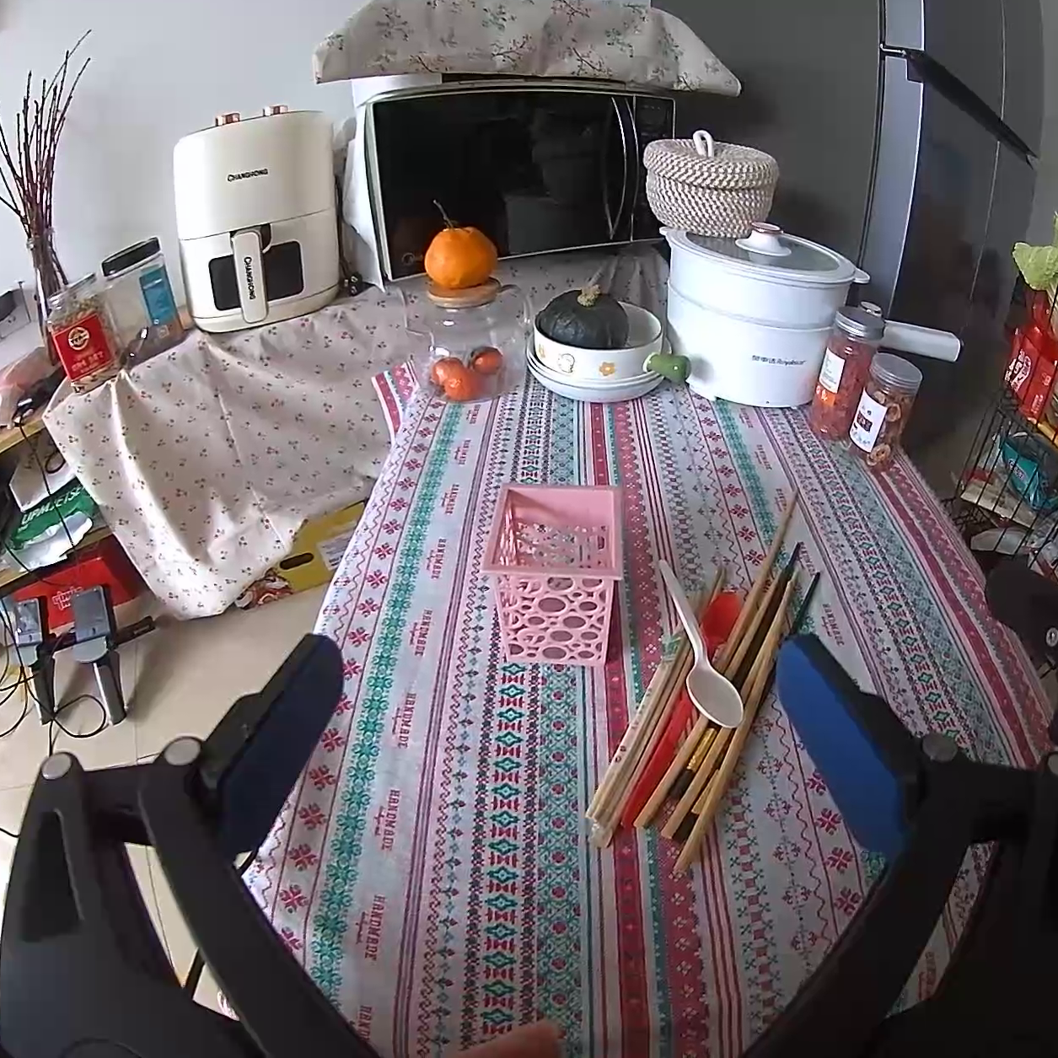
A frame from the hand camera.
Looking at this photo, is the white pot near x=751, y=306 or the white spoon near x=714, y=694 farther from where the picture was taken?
white pot
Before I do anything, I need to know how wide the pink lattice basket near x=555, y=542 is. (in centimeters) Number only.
7.2
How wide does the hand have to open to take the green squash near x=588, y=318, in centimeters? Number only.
10.1
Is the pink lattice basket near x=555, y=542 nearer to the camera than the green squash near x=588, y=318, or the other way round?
pink lattice basket
